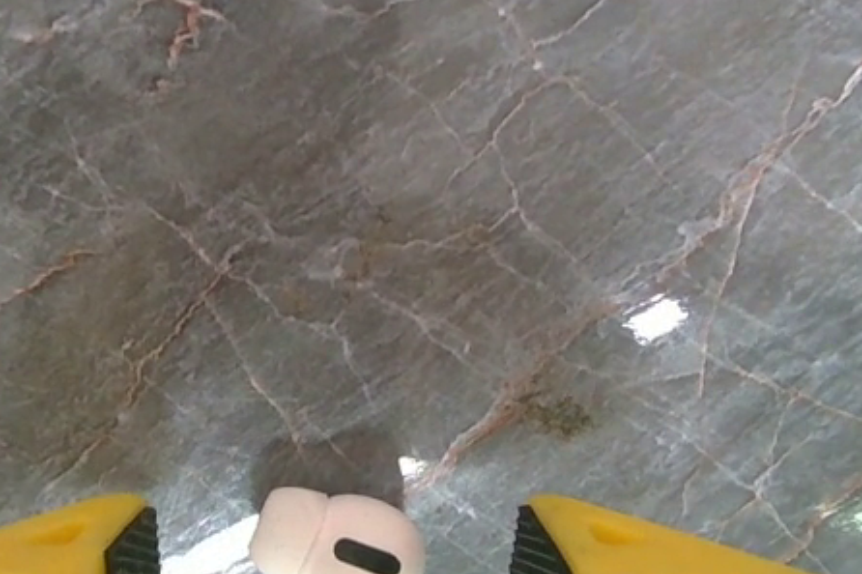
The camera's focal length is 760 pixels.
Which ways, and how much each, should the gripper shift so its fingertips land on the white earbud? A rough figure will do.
right by 2mm; down by 2mm; back by 1mm

